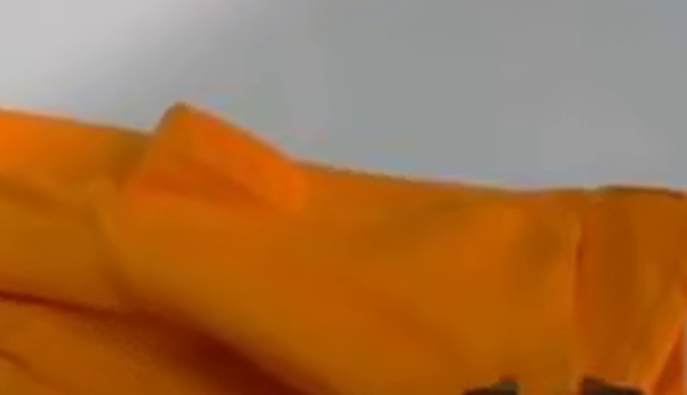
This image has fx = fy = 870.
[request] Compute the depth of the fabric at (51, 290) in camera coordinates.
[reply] roughly 11.3 inches
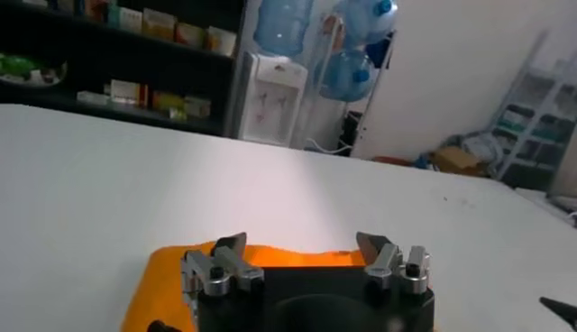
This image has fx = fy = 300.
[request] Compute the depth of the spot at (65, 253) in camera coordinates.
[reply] roughly 10.9 inches
